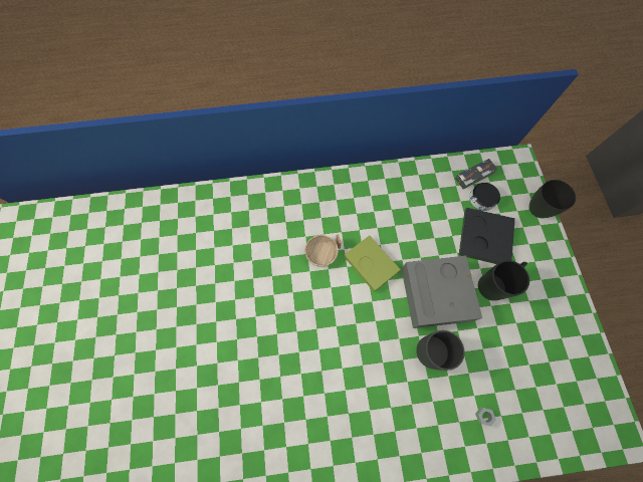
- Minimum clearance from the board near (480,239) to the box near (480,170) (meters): 0.072
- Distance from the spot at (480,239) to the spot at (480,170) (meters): 0.230
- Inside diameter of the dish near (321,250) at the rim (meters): 0.090
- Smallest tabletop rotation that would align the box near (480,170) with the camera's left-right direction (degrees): 28
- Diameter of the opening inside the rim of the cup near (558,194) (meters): 0.095
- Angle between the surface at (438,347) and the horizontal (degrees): 1
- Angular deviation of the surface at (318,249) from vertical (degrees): 89
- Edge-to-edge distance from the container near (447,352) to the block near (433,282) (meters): 0.021
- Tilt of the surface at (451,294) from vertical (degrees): 90
